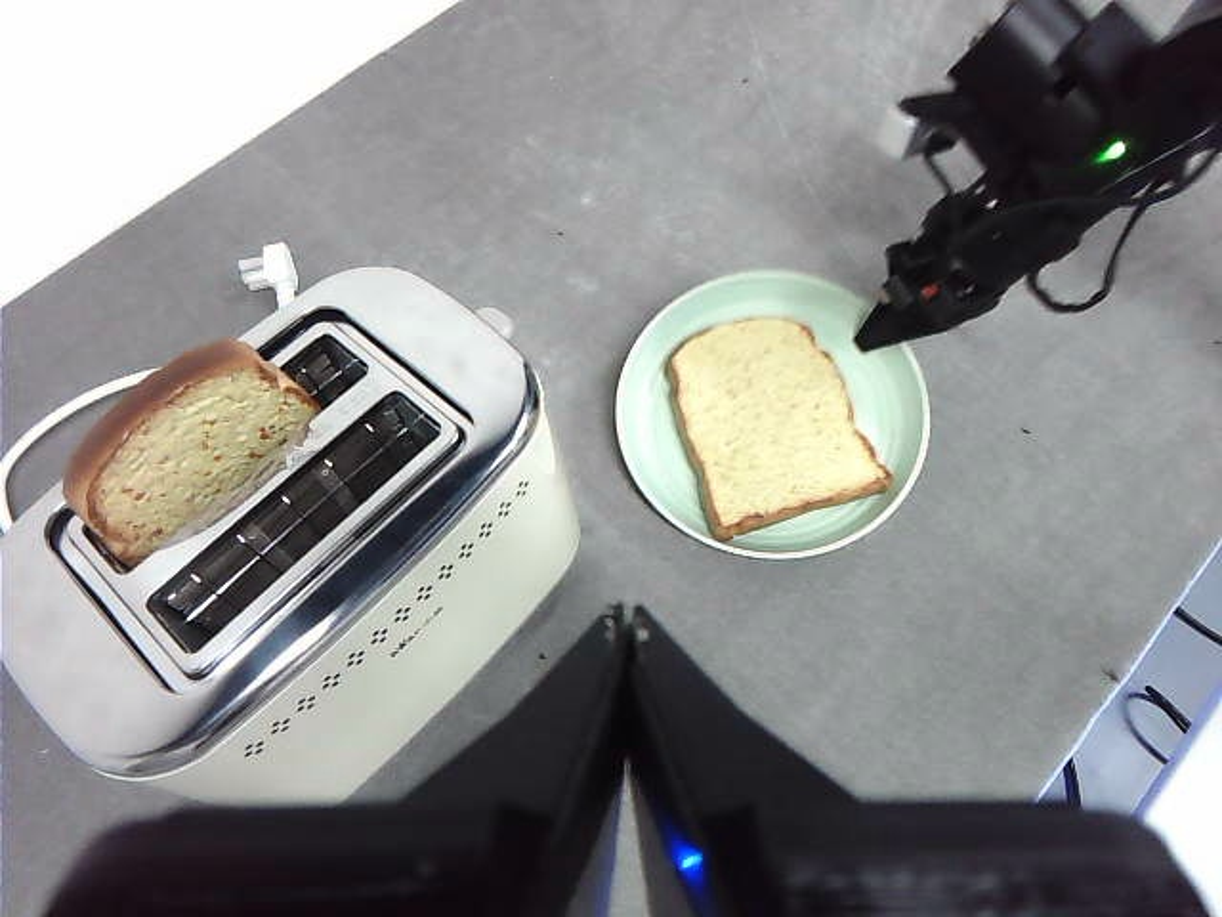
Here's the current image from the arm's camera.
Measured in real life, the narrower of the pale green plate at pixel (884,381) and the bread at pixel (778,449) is the bread.
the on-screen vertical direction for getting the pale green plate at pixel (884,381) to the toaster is down
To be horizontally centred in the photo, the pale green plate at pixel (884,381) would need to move left.
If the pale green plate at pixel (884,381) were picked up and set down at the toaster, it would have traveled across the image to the left.
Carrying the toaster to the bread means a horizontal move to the right in the frame.
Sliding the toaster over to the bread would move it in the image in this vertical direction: up.
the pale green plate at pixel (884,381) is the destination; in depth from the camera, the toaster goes farther
